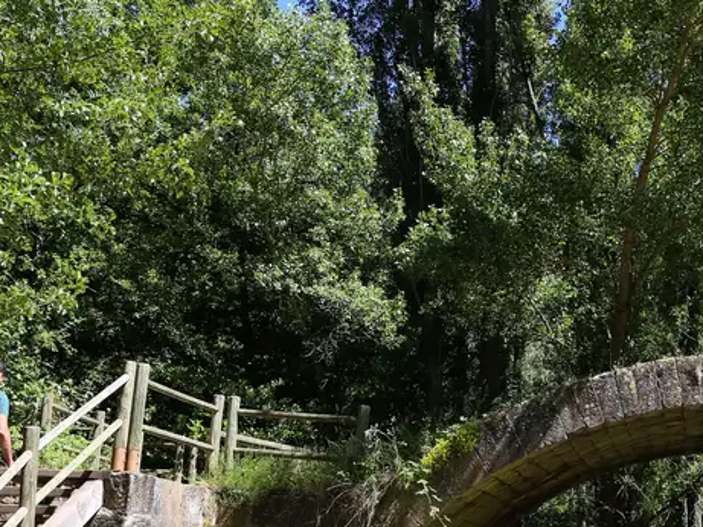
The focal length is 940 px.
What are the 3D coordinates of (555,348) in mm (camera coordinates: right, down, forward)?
(2813, 1166, 12773)

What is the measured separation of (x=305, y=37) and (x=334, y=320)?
4441 millimetres

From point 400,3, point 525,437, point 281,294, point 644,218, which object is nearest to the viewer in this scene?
point 525,437

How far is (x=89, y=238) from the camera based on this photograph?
1552 cm

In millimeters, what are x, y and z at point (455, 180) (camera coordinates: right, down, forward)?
(1348, -1074, 12232)

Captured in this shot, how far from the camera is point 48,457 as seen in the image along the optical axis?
9701 mm

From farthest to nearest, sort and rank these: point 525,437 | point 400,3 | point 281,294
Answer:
point 400,3
point 281,294
point 525,437

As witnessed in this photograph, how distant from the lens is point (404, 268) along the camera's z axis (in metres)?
13.8

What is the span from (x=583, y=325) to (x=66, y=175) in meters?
6.31

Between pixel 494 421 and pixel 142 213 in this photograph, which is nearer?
pixel 494 421

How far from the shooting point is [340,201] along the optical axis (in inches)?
594

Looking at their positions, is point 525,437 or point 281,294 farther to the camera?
point 281,294

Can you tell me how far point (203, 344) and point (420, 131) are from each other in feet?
15.9

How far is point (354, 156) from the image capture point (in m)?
15.4

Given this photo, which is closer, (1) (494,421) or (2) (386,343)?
(1) (494,421)

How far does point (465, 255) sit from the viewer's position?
1184 cm

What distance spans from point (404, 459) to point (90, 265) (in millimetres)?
6560

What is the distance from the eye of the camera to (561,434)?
24.3ft

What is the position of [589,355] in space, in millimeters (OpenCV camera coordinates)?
(3031, 1176, 11758)

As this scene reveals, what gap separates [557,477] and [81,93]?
7879 millimetres

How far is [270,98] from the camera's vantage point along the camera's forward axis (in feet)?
48.9

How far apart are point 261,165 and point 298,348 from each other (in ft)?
10.3

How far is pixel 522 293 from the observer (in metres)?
11.8
